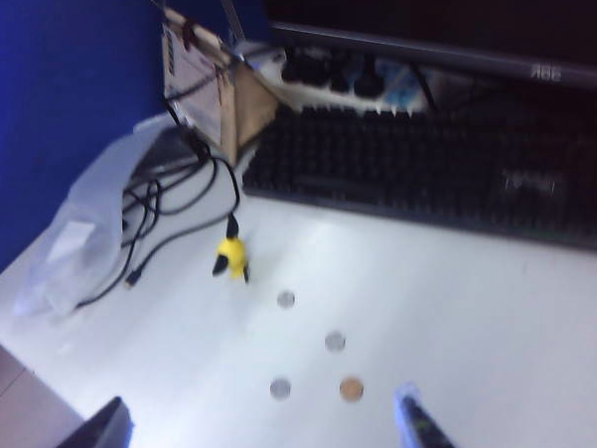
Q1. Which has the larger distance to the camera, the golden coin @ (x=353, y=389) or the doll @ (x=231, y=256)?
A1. The farther one is the doll.

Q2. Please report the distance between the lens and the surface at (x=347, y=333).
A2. 42.7 cm, roughly.

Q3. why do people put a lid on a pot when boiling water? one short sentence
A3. The lid traps heat so the water boils faster.

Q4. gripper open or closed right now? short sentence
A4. The gripper is open, with its two fingers spread well apart.

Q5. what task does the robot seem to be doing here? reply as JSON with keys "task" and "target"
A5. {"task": "probably picking up or sorting small items on the desk", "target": "likely the small round discs that look like coins"}

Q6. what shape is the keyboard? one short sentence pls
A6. The keyboard is a long rectangle.

